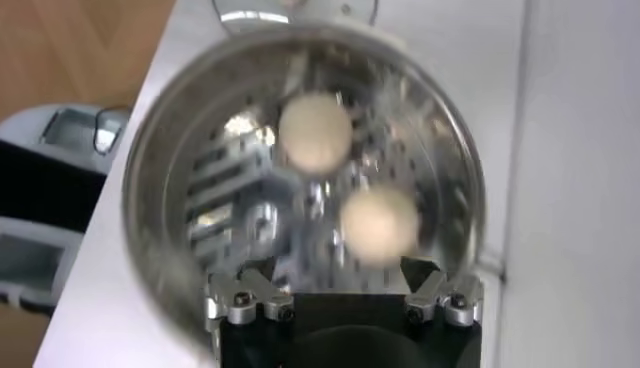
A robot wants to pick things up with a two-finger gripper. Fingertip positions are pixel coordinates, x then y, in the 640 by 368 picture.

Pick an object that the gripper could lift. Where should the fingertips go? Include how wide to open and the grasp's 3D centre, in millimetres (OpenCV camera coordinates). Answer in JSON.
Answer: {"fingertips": [[271, 127], [356, 145]], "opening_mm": 90, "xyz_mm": [-10, -51, 341]}

